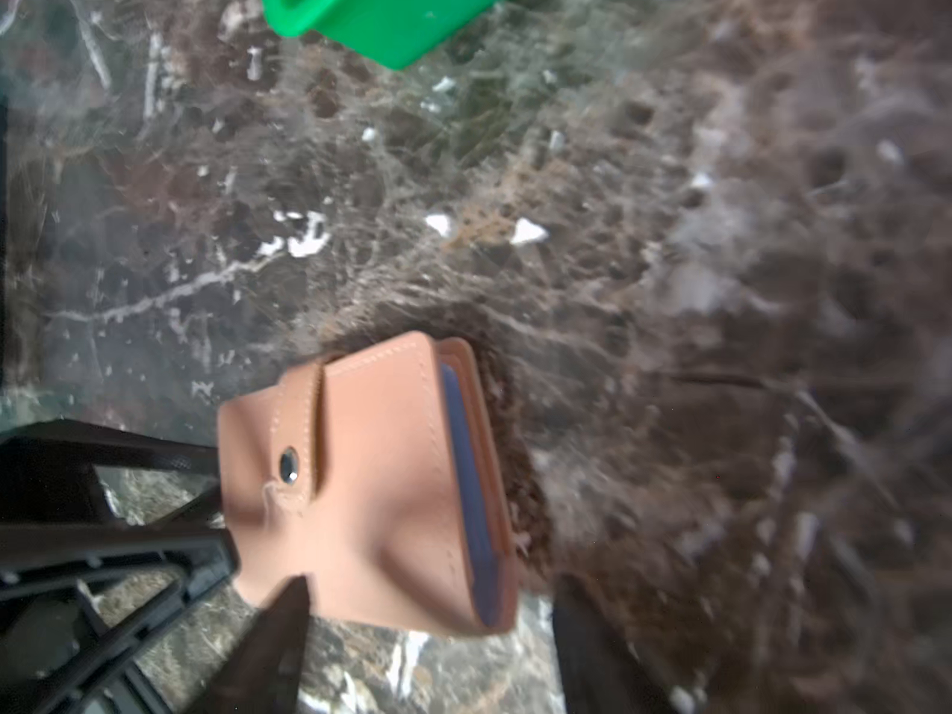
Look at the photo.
The green tray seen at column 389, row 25 appears at a camera distance of 10.5 centimetres.
Measured from the fingertips, the card holder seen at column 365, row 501 is 2.6 centimetres away.
Horizontally, the green tray is offset from the gripper to the left.
According to the wrist camera, the green tray sits relative to the claw's center line at 11.4 centimetres up.
